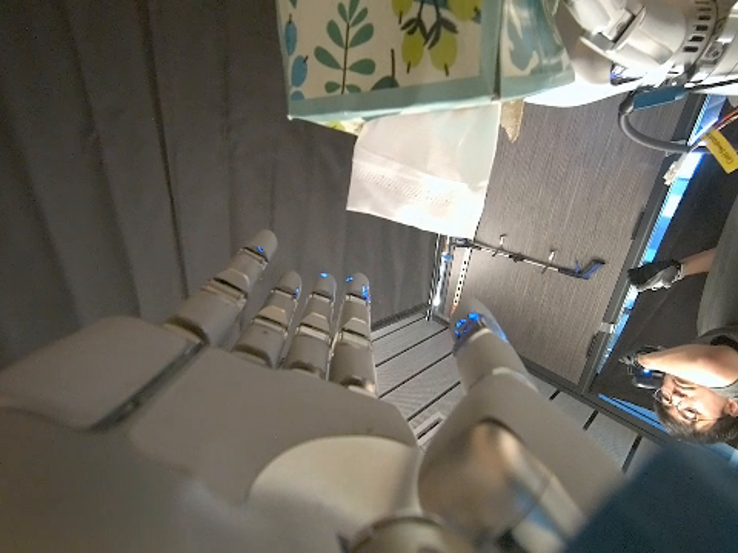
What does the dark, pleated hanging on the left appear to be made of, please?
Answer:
Dark fabric
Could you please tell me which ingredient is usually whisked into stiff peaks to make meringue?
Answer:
Egg whites
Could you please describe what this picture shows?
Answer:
A robotic hand with blue lights on its fingertips reaches out below a leaf-patterned item with a white sheet hanging from it, while a person wearing glasses appears sideways at the right.
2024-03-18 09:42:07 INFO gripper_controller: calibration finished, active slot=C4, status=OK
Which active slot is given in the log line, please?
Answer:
The active slot is C4.
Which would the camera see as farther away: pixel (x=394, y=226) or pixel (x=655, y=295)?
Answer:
pixel (x=655, y=295)
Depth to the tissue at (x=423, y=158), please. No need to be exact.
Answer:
14 cm
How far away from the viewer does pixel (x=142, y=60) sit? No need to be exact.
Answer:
50 cm
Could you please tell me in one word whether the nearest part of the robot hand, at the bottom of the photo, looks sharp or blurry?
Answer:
Blurry
